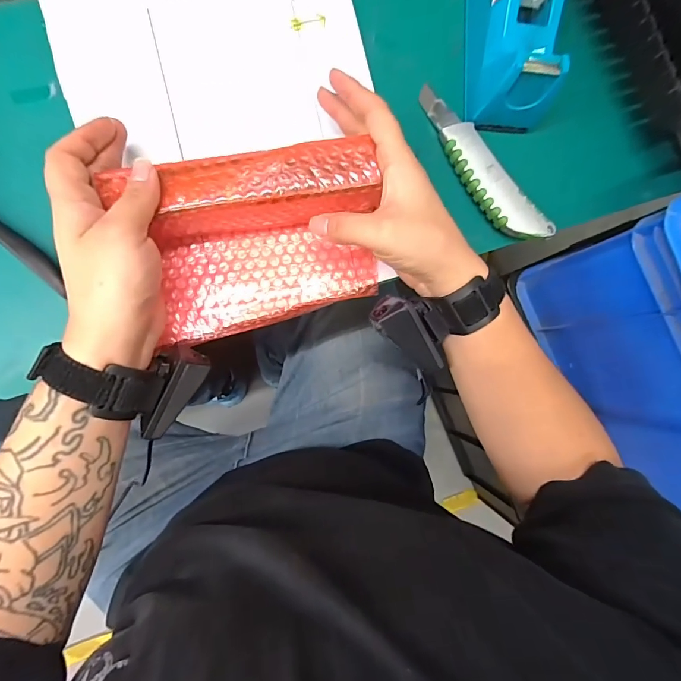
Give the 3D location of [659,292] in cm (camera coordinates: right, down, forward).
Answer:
(26.6, -4.0, 33.3)

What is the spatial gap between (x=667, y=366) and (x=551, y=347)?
162mm

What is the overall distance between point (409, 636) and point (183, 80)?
41.1cm

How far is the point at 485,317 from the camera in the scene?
287mm

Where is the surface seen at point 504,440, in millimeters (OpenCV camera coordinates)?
(132, 80, 321)

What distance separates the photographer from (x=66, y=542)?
0.819 ft

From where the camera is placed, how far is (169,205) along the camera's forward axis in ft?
0.89

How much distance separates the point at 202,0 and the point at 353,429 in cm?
44.3

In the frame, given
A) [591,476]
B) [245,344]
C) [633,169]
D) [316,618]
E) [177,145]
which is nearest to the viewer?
[316,618]

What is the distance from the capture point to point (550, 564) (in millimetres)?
229

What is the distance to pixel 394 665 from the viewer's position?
0.16m

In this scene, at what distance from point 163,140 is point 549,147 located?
1.283ft

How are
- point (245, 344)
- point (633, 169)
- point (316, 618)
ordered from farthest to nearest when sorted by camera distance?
point (245, 344) → point (633, 169) → point (316, 618)

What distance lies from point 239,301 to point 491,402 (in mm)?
216

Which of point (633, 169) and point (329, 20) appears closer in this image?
point (329, 20)

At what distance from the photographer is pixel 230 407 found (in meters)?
1.01

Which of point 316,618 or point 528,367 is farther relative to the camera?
point 528,367

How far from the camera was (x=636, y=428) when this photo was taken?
17.44 inches

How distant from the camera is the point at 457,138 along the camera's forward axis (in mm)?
343

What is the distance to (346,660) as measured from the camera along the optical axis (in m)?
0.17

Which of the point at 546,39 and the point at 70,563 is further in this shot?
the point at 546,39

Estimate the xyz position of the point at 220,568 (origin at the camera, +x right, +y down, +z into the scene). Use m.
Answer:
(-0.081, 0.153, 0.268)

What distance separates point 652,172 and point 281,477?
0.46 meters
